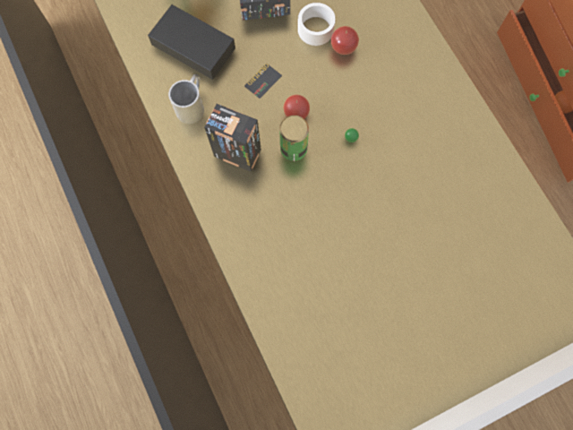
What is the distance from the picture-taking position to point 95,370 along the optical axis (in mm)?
2004

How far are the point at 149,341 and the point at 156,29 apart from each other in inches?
29.99

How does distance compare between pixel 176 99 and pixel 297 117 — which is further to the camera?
pixel 176 99

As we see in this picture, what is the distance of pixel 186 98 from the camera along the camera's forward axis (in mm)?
1495

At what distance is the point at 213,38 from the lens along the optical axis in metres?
1.493

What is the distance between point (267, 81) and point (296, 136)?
0.803ft

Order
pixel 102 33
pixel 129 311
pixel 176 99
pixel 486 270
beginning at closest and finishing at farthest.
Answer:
pixel 129 311
pixel 486 270
pixel 176 99
pixel 102 33

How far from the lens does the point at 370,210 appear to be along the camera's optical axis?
141.8 cm

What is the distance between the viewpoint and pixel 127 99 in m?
2.274

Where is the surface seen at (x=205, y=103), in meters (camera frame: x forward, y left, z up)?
(1.495, 0.201, 0.277)

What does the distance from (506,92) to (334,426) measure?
60.17 inches

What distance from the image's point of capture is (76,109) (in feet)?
6.391

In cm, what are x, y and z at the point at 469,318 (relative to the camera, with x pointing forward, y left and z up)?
(134.7, -40.9, -23.1)

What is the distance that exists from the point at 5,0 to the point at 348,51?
911mm

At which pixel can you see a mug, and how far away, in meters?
[185,98], 1.490 meters

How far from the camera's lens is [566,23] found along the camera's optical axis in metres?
1.968

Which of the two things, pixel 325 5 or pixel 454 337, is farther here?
pixel 325 5

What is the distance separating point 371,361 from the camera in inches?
52.09
